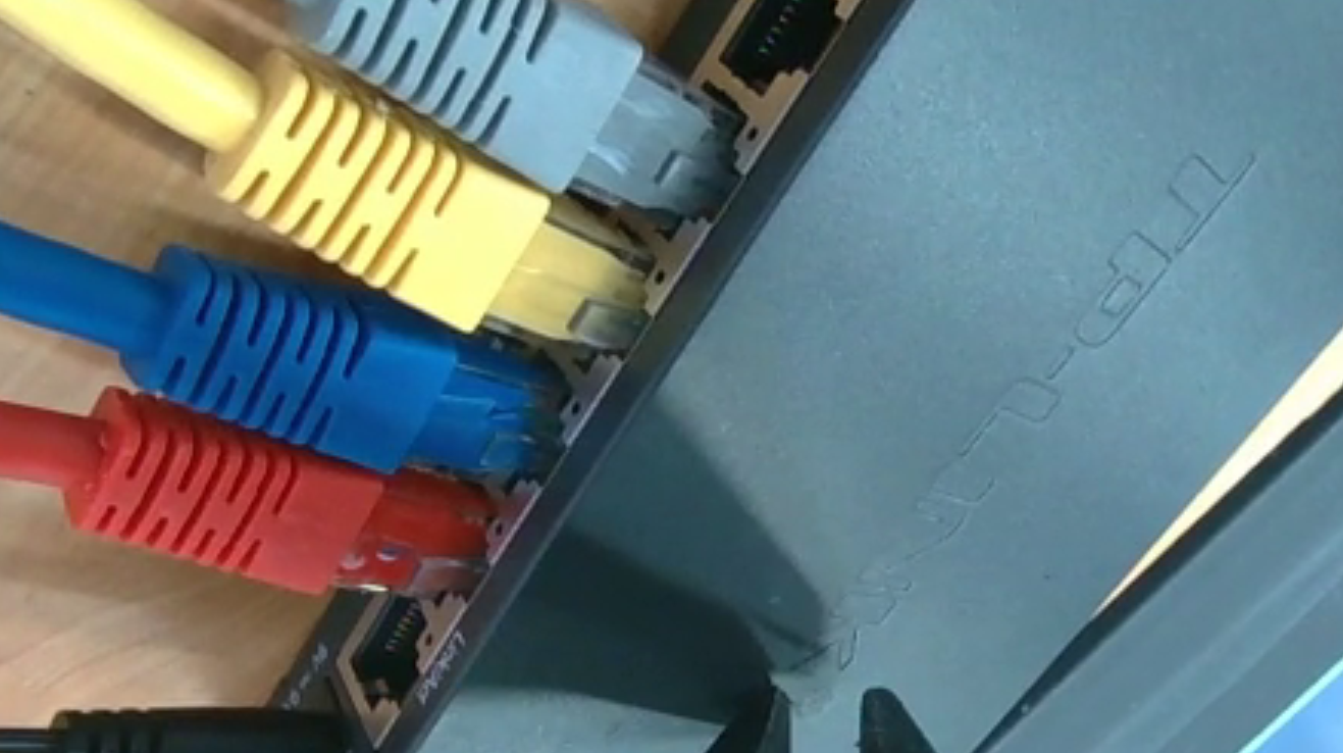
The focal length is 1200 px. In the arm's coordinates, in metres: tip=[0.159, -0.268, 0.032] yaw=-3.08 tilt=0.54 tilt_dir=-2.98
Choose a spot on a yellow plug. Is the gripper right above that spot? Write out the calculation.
Yellow plug: pixel (365, 188)
Where the gripper would land: (799, 690)
Gap right in the picture ≈ -0.032 m
Gap up in the picture ≈ 0.077 m
Picture right, in the arm's axes = (cos(yaw), sin(yaw)) = (cos(-3.08), sin(-3.08)) = (-0.998, -0.062)
Picture up, in the arm's axes = (-sin(yaw), cos(yaw)) = (0.062, -0.998)
Move = gap right × picture right + gap up × picture up = -0.032 × (-0.998, -0.062) + 0.077 × (0.062, -0.998) = (0.037, -0.075) m
Target = tip + move = (0.159, -0.268) + (0.037, -0.075) = (0.196, -0.343) m
Length of the move = √(0.037² + (-0.075)²) = 0.084 m
Lined up (within 0.02 m)? 0.084 ≥ 0.02, so no
